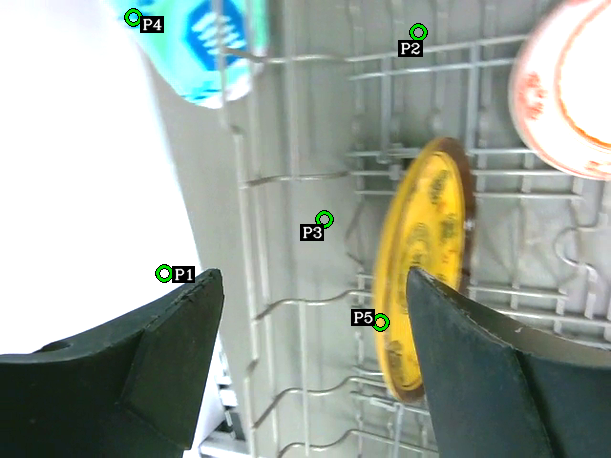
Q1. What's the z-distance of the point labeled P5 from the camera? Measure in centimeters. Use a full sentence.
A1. The camera is separated from the point labeled P5 by 16.8 centimeters.

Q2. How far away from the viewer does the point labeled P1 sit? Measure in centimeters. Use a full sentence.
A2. In camera coordinates, the point labeled P1 has a depth of 44.9 centimeters.

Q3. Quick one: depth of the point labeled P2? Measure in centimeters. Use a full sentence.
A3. The distance from the camera to the point labeled P2 is 25.8 centimeters.

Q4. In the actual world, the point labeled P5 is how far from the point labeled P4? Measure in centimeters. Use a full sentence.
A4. The actual distance between the point labeled P5 and the point labeled P4 is close to 21.2 centimeters.

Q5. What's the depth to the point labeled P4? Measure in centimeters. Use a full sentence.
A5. The camera is separated from the point labeled P4 by 20.7 centimeters.

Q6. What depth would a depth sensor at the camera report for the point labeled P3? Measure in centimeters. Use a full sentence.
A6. The point labeled P3 is at a depth of 32.3 centimeters.

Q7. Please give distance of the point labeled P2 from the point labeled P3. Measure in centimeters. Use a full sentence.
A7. The point labeled P2 and the point labeled P3 are 15.7 centimeters apart.

